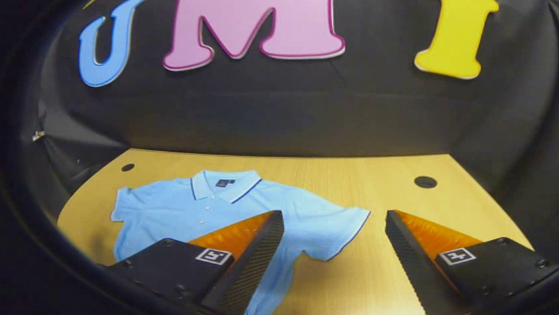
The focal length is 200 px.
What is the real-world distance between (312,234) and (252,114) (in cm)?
33.7

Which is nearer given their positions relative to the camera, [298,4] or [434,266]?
[434,266]

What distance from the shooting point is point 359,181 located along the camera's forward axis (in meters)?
0.42

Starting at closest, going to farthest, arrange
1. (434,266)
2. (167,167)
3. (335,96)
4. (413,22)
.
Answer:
(434,266) → (413,22) → (335,96) → (167,167)

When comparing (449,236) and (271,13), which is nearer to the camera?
(449,236)

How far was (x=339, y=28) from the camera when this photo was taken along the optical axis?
278mm

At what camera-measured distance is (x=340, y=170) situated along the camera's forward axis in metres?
0.47

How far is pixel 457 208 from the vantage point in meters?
0.27

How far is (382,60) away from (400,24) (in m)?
0.10

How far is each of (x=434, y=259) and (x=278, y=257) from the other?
25.7cm

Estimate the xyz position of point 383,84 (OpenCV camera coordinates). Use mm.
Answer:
(213, -176, 356)

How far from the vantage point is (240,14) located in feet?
0.91

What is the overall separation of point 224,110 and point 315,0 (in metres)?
0.36

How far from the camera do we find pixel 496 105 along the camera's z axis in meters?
0.28

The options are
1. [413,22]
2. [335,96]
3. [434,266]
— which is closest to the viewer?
[434,266]

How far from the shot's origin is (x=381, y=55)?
0.30 metres

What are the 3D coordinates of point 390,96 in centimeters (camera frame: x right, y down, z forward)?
(24.0, -15.4, 37.3)

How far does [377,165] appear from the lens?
1.512ft

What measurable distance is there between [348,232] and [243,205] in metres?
0.21

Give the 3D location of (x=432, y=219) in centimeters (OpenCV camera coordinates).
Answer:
(26.8, 14.2, 27.0)

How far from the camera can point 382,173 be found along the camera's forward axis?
0.43 meters

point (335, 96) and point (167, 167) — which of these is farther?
point (167, 167)

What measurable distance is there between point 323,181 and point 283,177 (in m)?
0.09
